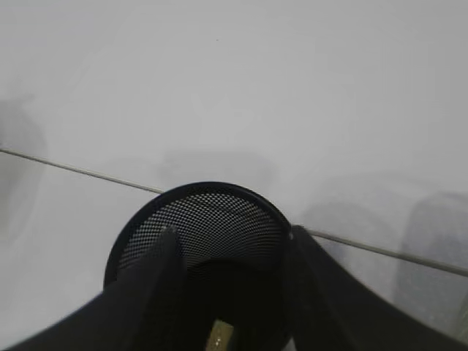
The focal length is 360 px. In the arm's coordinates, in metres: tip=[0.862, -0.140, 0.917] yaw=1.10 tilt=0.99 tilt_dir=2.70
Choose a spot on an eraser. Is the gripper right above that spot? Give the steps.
Eraser: pixel (223, 336)
Going straight down, the gripper lands at: (238, 308)
Error right in the picture: about -0.009 m
Error up in the picture: about -0.018 m
Picture right, in the arm's axes = (cos(yaw), sin(yaw)) = (cos(1.10), sin(1.10)) = (0.454, 0.891)
Picture up, in the arm's axes = (-sin(yaw), cos(yaw)) = (-0.891, 0.454)
Move = error right * picture right + error up * picture up = -0.009 * (0.454, 0.891) + (-0.018) * (-0.891, 0.454) = (0.012, -0.016) m
New position = tip + move = (0.862, -0.140) + (0.012, -0.016) = (0.874, -0.156) m
Distance to move = sqrt(0.012^2 + (-0.016)^2) = 0.02000 m
Lined up (within 0.02 m)? 0.02000 >= 0.02, so no
